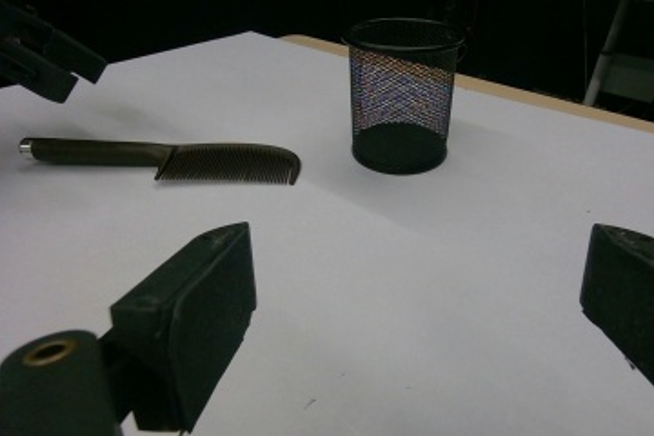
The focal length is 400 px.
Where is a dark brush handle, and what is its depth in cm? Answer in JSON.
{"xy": [73, 151], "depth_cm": 30.9}
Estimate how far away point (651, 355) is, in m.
0.075
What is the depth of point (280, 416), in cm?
16.9
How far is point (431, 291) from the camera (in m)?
0.224
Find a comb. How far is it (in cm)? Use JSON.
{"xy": [229, 162], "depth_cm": 31.9}
